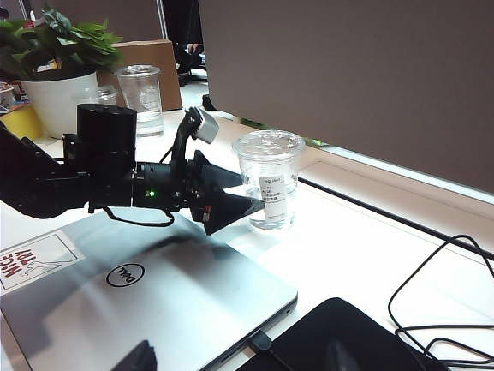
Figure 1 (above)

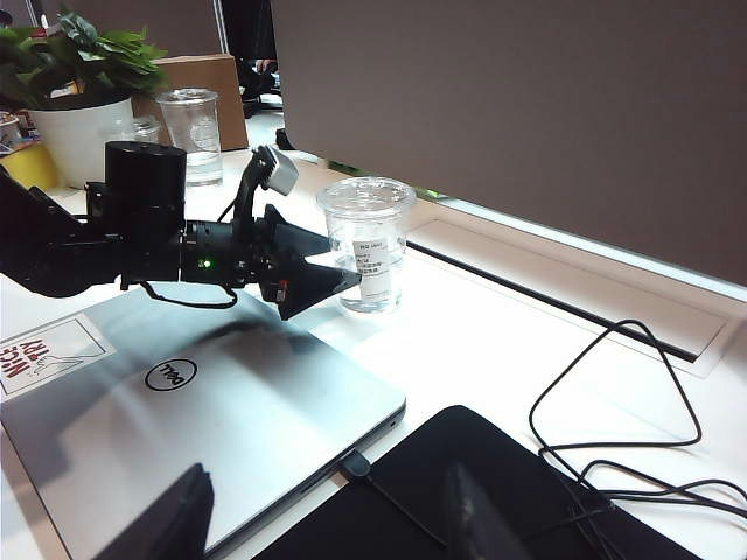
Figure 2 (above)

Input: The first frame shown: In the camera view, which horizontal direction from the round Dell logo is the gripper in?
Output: right
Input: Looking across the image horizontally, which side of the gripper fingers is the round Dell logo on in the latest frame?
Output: left
